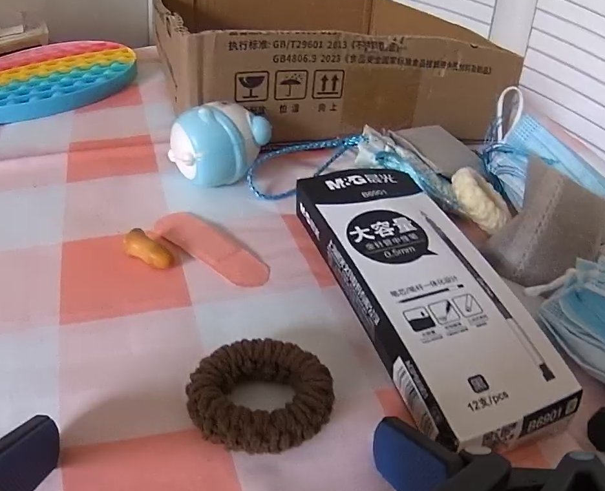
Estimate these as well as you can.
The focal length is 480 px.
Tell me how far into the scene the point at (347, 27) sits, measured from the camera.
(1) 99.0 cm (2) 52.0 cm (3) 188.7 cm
(2)
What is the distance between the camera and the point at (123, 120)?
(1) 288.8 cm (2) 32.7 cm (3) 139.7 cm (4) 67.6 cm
(2)
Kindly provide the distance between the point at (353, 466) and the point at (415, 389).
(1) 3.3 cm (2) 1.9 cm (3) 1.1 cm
(1)
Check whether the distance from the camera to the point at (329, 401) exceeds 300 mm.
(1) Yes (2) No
(2)
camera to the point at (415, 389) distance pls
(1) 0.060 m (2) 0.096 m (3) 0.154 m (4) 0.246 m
(3)
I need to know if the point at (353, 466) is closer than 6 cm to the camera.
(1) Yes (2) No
(2)
